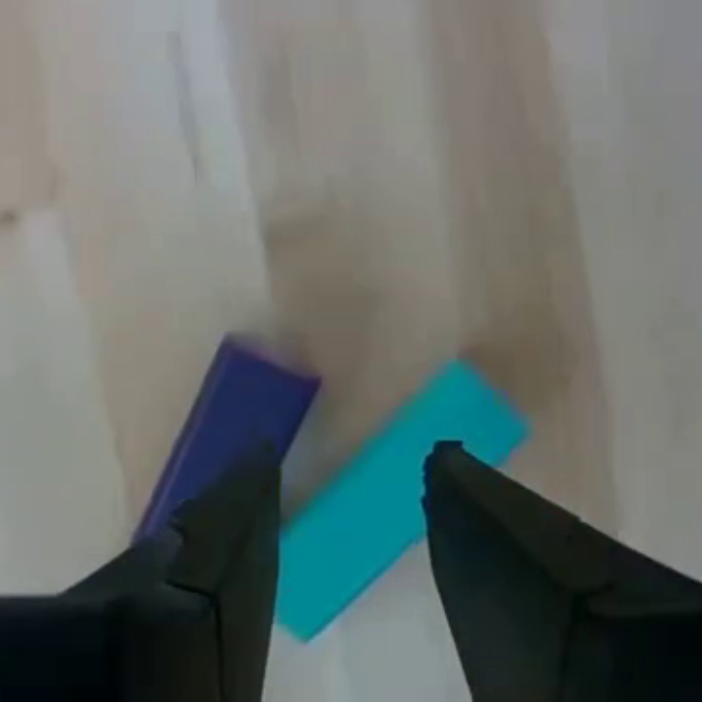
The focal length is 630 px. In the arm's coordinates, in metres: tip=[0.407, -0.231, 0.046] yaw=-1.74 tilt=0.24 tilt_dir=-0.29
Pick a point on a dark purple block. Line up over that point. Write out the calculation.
Dark purple block: pixel (233, 429)
Where the gripper would land: (332, 412)
Offset right in the picture ≈ -0.023 m
Offset up in the picture ≈ -0.002 m
Picture right, in the arm's axes = (cos(yaw), sin(yaw)) = (cos(-1.74), sin(-1.74)) = (-0.168, -0.986)
Picture up, in the arm's axes = (-sin(yaw), cos(yaw)) = (0.986, -0.168)
Move = offset right × picture right + offset up × picture up = -0.023 × (-0.168, -0.986) + (-0.002) × (0.986, -0.168) = (0.002, 0.023) m
Target = tip + move = (0.407, -0.231) + (0.002, 0.023) = (0.409, -0.208) m
Distance to move = √(0.002² + 0.023²) = 0.023 m
Lined up before moving (within 0.02 m)? 0.023 ≥ 0.02, so no
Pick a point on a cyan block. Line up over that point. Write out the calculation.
Cyan block: pixel (398, 496)
Where the gripper would land: (332, 412)
Offset right in the picture ≈ 0.015 m
Offset up in the picture ≈ -0.019 m
Picture right, in the arm's axes = (cos(yaw), sin(yaw)) = (cos(-1.74), sin(-1.74)) = (-0.168, -0.986)
Picture up, in the arm's axes = (-sin(yaw), cos(yaw)) = (0.986, -0.168)
Move = offset right × picture right + offset up × picture up = 0.015 × (-0.168, -0.986) + (-0.019) × (0.986, -0.168) = (-0.021, -0.012) m
Target = tip + move = (0.407, -0.231) + (-0.021, -0.012) = (0.386, -0.243) m
Distance to move = √((-0.021)² + (-0.012)²) = 0.024 m
Lined up before moving (within 0.02 m)? 0.024 ≥ 0.02, so no
